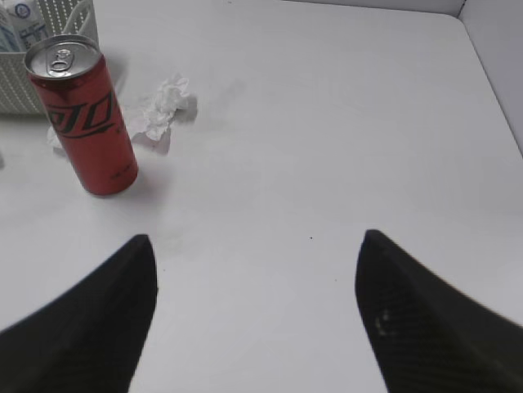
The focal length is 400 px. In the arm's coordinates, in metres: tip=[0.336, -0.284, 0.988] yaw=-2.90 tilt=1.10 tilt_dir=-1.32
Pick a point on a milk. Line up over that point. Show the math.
Milk: pixel (20, 18)
Going straight down, the gripper lands: below the picture
Gap right in the picture ≈ -0.231 m
Gap up in the picture ≈ 0.325 m
Picture right, in the arm's axes = (cos(yaw), sin(yaw)) = (cos(-2.90), sin(-2.90)) = (-0.971, -0.239)
Picture up, in the arm's axes = (-sin(yaw), cos(yaw)) = (0.239, -0.971)
Move = gap right × picture right + gap up × picture up = -0.231 × (-0.971, -0.239) + 0.325 × (0.239, -0.971) = (0.302, -0.260) m
New position = tip + move = (0.336, -0.284) + (0.302, -0.260) = (0.638, -0.544) m
Length of the move = √(0.302² + (-0.260)²) = 0.399 m
Lined up already (within 0.02 m)? 0.399 ≥ 0.02, so no
